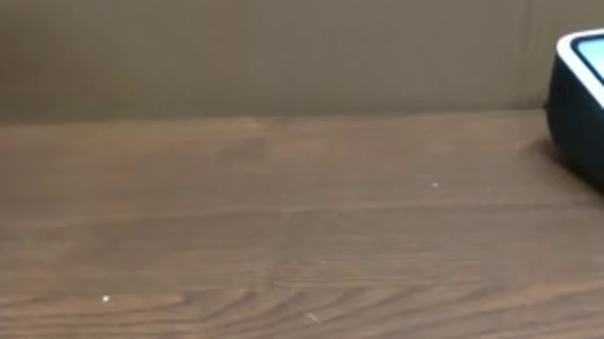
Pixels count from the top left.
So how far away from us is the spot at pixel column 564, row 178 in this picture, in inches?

19.8 in.

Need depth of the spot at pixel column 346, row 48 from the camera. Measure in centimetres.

61.2 cm.

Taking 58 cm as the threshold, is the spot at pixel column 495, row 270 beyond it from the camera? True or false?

False.

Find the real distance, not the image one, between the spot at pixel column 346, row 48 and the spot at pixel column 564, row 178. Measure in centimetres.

21.8 cm.

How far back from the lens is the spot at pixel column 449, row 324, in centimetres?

36.6 cm.

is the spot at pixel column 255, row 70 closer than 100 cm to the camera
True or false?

True.

